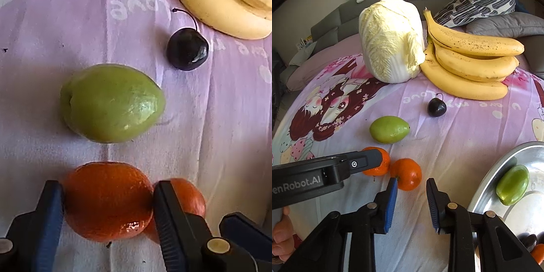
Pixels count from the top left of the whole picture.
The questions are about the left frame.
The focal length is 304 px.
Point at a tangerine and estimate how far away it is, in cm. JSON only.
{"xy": [107, 207], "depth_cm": 11.8}
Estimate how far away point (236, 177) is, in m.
0.200
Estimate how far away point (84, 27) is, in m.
0.173
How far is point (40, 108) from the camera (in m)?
0.149
